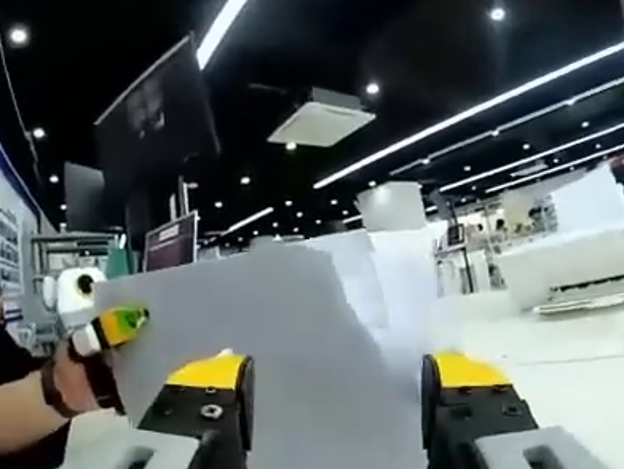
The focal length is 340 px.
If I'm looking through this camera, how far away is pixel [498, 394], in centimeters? 7.6 centimeters.
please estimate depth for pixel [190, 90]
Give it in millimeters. 776 millimeters.
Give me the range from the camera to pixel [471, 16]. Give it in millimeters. 2330 millimeters.
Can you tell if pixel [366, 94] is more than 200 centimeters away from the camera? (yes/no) Yes.
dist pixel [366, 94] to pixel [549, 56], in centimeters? 235.3 centimeters.
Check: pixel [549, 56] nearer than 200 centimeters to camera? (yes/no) No.
